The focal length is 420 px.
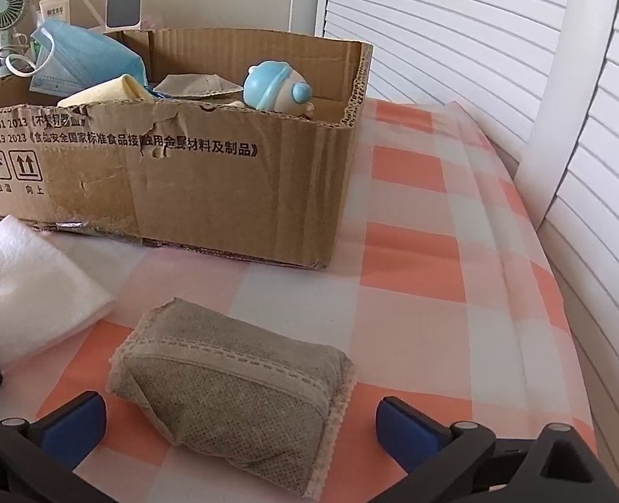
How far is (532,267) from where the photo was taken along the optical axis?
24.6cm

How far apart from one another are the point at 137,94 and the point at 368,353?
5.95 inches

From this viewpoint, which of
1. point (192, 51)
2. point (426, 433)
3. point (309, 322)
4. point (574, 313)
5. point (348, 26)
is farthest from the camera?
point (348, 26)

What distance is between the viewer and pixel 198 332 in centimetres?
15.0

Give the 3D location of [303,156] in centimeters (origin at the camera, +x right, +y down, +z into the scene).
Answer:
(-0.2, -3.9, 17.2)

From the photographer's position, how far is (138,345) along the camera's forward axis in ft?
0.474

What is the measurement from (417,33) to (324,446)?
600 millimetres

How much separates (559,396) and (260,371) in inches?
5.61

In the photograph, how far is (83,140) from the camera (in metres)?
0.179

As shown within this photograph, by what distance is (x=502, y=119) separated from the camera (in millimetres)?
423

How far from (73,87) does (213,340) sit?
26.6 centimetres

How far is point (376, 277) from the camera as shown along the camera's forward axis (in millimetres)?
217

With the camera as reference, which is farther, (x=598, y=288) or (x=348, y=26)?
(x=348, y=26)

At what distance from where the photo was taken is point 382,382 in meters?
0.168

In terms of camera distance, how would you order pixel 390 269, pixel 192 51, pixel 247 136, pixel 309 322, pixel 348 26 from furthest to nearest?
pixel 348 26 > pixel 192 51 > pixel 390 269 > pixel 309 322 > pixel 247 136

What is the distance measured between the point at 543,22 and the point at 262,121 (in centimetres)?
35.3

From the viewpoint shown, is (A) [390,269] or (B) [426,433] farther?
(A) [390,269]

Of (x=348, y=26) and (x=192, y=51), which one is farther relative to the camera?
(x=348, y=26)

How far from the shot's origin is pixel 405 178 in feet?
1.005

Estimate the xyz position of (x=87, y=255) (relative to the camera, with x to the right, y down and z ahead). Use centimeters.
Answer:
(-11.8, 0.0, 20.7)

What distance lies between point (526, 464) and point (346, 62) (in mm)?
375

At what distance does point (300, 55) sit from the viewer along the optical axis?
37.6cm

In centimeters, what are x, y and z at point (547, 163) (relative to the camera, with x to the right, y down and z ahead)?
(20.7, -8.0, 32.3)
